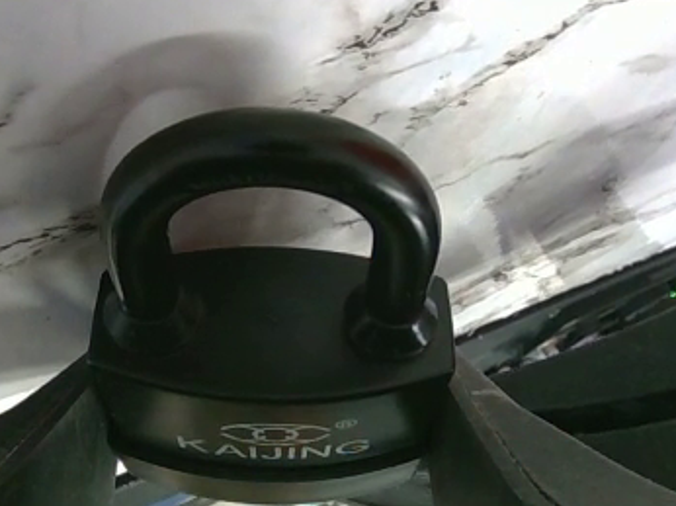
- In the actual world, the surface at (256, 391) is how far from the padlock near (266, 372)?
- about 3mm
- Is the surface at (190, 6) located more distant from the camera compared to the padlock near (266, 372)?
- no
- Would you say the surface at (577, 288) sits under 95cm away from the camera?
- yes
